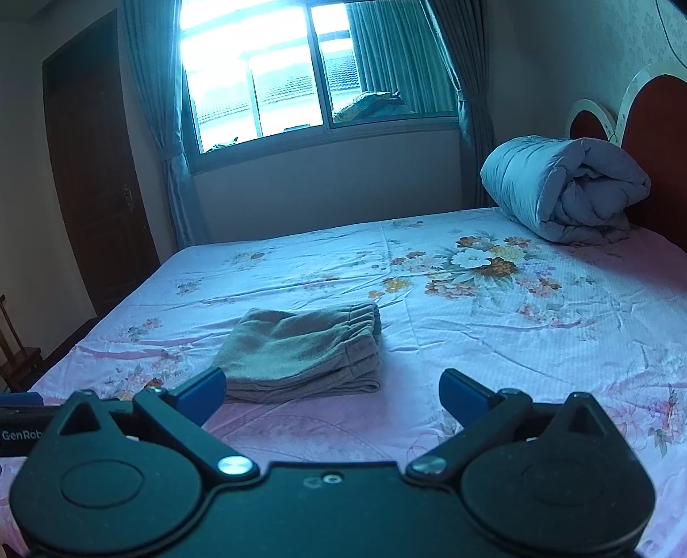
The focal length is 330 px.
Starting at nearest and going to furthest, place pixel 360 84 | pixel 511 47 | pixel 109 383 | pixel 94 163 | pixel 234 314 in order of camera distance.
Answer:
1. pixel 109 383
2. pixel 234 314
3. pixel 511 47
4. pixel 94 163
5. pixel 360 84

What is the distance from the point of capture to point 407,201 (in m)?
1.831

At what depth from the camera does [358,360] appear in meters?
0.467

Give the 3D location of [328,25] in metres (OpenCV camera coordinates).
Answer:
(-0.137, -2.603, 2.646)

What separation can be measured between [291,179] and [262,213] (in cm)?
26.3

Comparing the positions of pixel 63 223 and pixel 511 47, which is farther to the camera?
pixel 63 223

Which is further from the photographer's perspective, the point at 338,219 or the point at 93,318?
the point at 93,318

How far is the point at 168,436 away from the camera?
6.3 cm

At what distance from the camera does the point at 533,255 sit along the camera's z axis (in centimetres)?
83.0

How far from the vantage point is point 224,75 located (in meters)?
1.669

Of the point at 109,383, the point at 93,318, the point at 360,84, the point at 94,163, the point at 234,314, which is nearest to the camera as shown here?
the point at 109,383

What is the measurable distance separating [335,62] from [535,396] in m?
3.372

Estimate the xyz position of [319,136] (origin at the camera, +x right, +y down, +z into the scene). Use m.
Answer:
(-0.131, -0.804, 1.742)

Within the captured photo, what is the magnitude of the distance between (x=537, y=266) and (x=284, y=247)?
907 mm

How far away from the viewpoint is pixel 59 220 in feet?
6.016

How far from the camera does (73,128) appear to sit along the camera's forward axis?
5.268 ft

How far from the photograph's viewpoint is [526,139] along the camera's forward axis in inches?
42.89

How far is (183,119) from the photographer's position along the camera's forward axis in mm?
1673

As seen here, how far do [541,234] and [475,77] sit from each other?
1.131 meters

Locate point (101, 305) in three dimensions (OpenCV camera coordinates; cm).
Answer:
(-195.1, 19.2, 214.2)

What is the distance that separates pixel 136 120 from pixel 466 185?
81.78 inches

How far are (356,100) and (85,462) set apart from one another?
2281 millimetres

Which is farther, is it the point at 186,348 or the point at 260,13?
the point at 260,13
